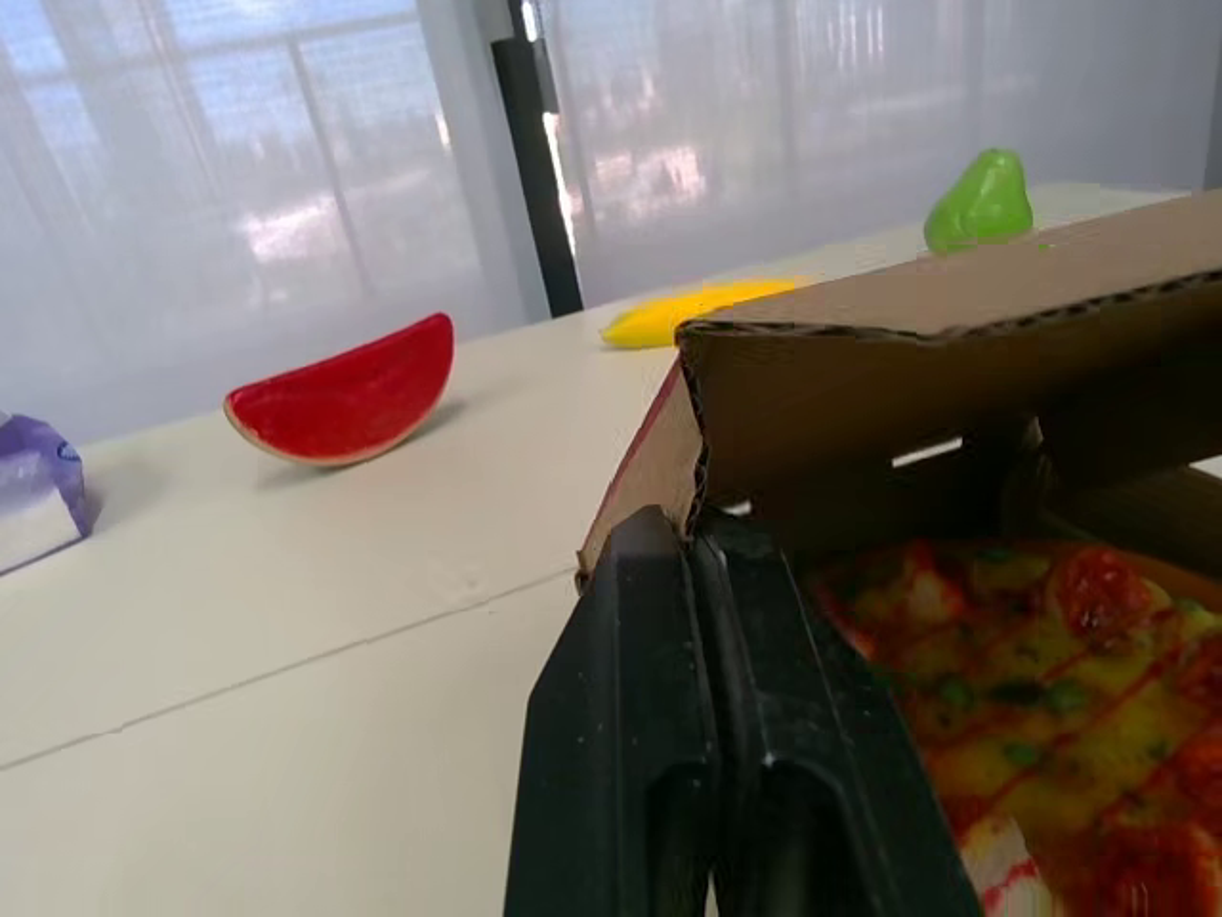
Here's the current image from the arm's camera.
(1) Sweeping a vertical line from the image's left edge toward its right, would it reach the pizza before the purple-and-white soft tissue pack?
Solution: no
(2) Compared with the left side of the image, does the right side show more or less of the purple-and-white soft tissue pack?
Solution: less
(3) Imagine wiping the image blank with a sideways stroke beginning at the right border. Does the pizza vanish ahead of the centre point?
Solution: yes
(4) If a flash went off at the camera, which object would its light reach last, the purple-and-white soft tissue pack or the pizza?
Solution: the purple-and-white soft tissue pack
